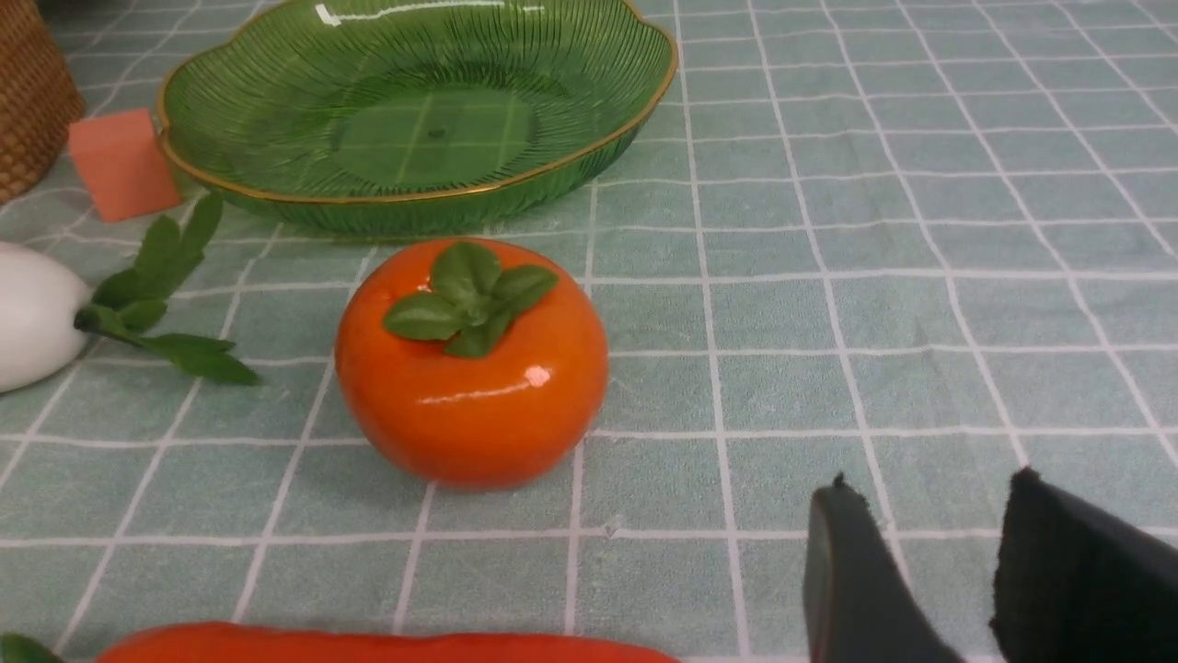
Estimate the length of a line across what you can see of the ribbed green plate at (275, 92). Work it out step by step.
True size ≈ 22.2 cm
Opposite edges: (158, 118), (648, 118)
Size in pixels = 648 − 158 = 490 px
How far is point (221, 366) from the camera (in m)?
0.314
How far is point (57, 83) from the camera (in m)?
0.460
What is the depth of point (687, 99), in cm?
46.7
